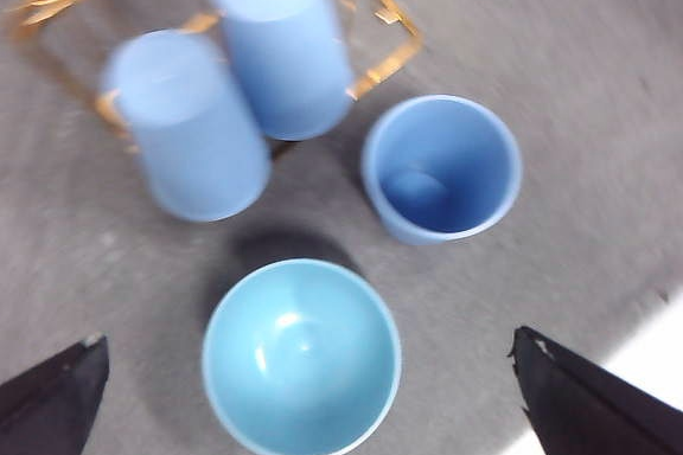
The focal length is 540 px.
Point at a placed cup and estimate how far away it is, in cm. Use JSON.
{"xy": [441, 164], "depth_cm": 37.5}
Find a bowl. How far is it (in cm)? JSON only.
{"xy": [301, 347], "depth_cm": 37.9}
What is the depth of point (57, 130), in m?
0.431
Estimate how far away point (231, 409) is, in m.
0.331
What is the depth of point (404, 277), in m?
0.393
